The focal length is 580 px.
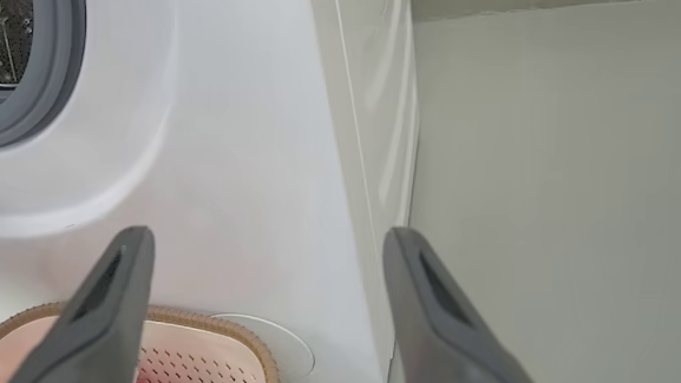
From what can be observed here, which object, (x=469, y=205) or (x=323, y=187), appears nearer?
(x=323, y=187)

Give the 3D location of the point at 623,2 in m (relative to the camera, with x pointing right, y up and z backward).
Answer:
(0.488, 0.329, -1.095)

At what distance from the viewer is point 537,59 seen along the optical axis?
3.306ft

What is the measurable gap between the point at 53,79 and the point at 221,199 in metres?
0.14

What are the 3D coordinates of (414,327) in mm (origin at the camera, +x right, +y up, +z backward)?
(11, -22, -94)

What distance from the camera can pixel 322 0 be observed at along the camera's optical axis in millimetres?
319

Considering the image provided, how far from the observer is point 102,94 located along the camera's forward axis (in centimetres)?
37.7

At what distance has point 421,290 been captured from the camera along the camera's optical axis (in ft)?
0.31

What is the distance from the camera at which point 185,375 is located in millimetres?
513

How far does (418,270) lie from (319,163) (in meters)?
0.27

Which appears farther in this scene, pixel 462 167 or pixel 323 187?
pixel 462 167

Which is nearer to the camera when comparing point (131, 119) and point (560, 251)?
point (131, 119)

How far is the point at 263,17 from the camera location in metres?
0.30

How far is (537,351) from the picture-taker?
1.932ft

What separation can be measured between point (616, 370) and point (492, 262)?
16.7 cm

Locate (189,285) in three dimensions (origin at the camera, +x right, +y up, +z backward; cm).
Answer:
(-12.7, -8.0, -47.3)

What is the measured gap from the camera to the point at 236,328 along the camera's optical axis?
462 mm

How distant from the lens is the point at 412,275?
0.320 feet

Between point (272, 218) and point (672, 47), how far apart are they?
827mm

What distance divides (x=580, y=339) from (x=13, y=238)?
0.54 meters

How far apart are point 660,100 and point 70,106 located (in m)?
0.79

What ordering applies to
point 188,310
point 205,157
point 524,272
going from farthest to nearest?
point 524,272, point 188,310, point 205,157

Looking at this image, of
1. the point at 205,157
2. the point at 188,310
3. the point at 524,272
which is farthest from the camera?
the point at 524,272
